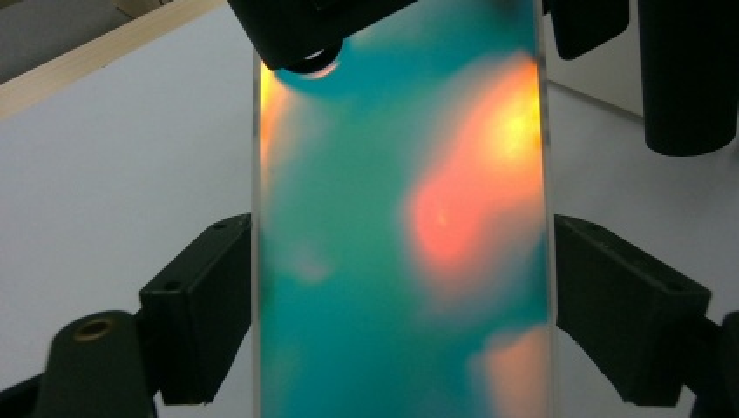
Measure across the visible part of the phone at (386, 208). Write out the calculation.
Physical span ≈ 6.2 cm
Endpoints: (255, 208), (546, 208)
Apparent span = 546 − 255 = 291 px
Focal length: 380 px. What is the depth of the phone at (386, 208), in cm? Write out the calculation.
Depth = focal length × physical span / apparent span = 380 × 6.2 / 291 = 8.1 cm
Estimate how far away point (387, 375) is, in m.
0.079
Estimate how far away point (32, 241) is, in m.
0.215
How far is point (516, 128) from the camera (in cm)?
8.1
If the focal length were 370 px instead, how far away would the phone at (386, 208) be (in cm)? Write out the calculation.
Depth = focal length × physical span / apparent span = 370 × 6.2 / 291 = 7.9 cm
